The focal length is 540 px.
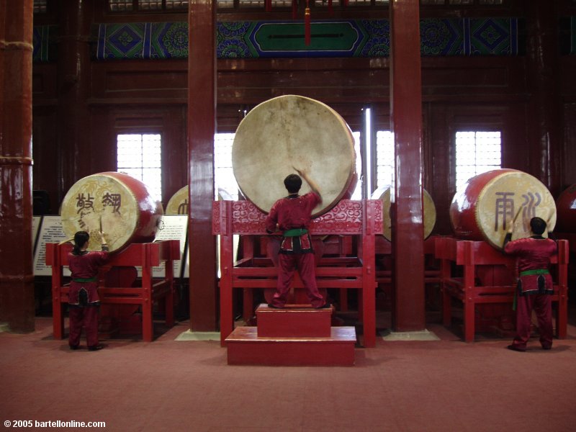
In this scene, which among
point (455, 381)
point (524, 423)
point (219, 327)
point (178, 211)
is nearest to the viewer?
point (524, 423)

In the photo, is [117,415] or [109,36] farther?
[109,36]

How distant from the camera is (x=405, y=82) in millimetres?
5531

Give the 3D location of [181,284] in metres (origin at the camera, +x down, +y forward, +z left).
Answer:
(0.89, 6.99, 1.38)

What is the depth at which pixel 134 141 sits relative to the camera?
9023 mm

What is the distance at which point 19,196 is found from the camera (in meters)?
5.86

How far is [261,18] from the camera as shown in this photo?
8.77m

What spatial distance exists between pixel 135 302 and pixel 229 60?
15.6ft

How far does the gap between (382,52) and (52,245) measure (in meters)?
5.75

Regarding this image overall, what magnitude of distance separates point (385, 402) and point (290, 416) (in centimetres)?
66

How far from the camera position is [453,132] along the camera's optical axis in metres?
8.70

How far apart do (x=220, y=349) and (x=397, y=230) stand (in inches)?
82.2

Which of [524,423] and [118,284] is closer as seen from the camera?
[524,423]

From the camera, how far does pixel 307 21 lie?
5770 millimetres

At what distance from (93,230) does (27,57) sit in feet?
6.86

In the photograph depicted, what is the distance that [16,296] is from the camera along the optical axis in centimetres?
581

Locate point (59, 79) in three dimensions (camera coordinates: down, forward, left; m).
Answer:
(-2.21, 8.80, 3.71)

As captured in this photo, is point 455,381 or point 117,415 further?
point 455,381

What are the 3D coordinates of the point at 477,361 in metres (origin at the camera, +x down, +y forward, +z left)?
(1.20, 4.47, -1.56)

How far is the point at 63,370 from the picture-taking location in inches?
170

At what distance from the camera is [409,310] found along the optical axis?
5453mm

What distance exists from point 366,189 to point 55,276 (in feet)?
16.4

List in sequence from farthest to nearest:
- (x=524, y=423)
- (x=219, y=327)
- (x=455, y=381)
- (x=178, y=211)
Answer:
(x=178, y=211)
(x=219, y=327)
(x=455, y=381)
(x=524, y=423)
